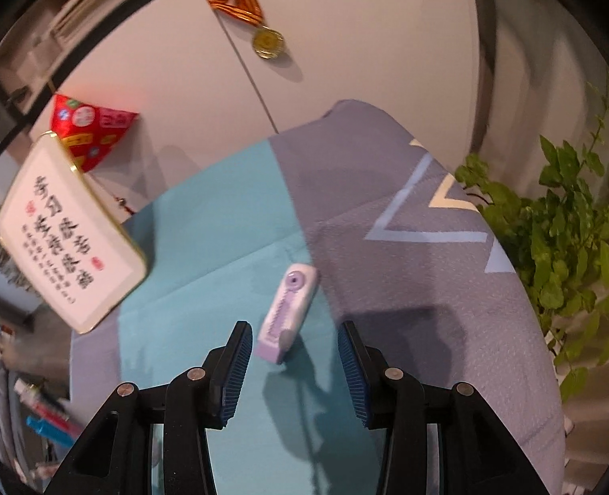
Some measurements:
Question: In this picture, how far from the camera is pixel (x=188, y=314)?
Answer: about 21.1 cm

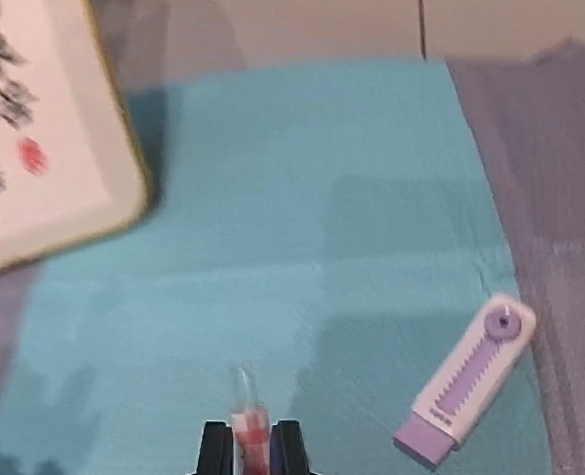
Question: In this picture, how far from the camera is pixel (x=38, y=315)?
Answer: about 25.4 cm

